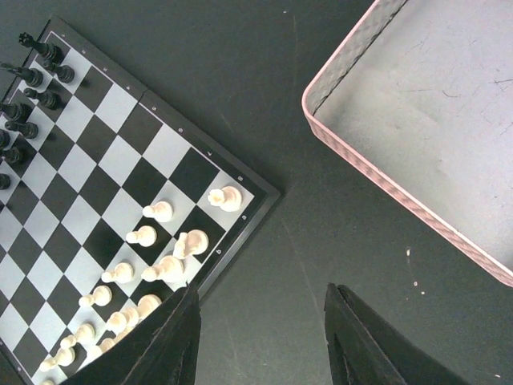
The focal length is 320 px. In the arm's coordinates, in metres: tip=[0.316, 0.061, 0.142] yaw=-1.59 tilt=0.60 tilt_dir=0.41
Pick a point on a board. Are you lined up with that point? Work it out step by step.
Board: at (113, 152)
Going straight down, the gripper lands at: (312, 255)
Offset right in the image ~ -0.162 m
Offset up in the image ~ 0.081 m
Image right, in the arm's axes = (cos(yaw), sin(yaw)) = (cos(-1.59), sin(-1.59)) = (-0.019, -1.000)
Image up, in the arm's axes = (-sin(yaw), cos(yaw)) = (1.000, -0.019)
Move = offset right * image right + offset up * image up = -0.162 * (-0.019, -1.000) + 0.081 * (1.000, -0.019) = (0.084, 0.160) m
Goal = tip + move = (0.316, 0.061) + (0.084, 0.160) = (0.400, 0.221) m
Distance to move = sqrt(0.084**2 + 0.160**2) = 0.181 m
Lined up (within 0.02 m)? 0.181 >= 0.02, so no
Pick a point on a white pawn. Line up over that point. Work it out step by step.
White pawn: at (161, 210)
Going straight down, the gripper lands at: (312, 255)
Offset right in the image ~ -0.111 m
Offset up in the image ~ 0.033 m
Image right, in the arm's axes = (cos(yaw), sin(yaw)) = (cos(-1.59), sin(-1.59)) = (-0.019, -1.000)
Image up, in the arm's axes = (-sin(yaw), cos(yaw)) = (1.000, -0.019)
Move = offset right * image right + offset up * image up = -0.111 * (-0.019, -1.000) + 0.033 * (1.000, -0.019) = (0.035, 0.110) m
Goal = tip + move = (0.316, 0.061) + (0.035, 0.110) = (0.351, 0.171) m
Distance to move = sqrt(0.035**2 + 0.110**2) = 0.115 m
Lined up before the move (within 0.02 m)? 0.115 >= 0.02, so no
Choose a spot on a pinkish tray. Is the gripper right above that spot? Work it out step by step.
Pinkish tray: at (410, 100)
Going straight down, the gripper lands at: (312, 255)
Offset right in the image ~ 0.067 m
Offset up in the image ~ 0.105 m
Image right, in the arm's axes = (cos(yaw), sin(yaw)) = (cos(-1.59), sin(-1.59)) = (-0.019, -1.000)
Image up, in the arm's axes = (-sin(yaw), cos(yaw)) = (1.000, -0.019)
Move = offset right * image right + offset up * image up = 0.067 * (-0.019, -1.000) + 0.105 * (1.000, -0.019) = (0.104, -0.069) m
Goal = tip + move = (0.316, 0.061) + (0.104, -0.069) = (0.420, -0.008) m
Distance to move = sqrt(0.104**2 + (-0.069)**2) = 0.125 m
Lined up (within 0.02 m)? 0.125 >= 0.02, so no
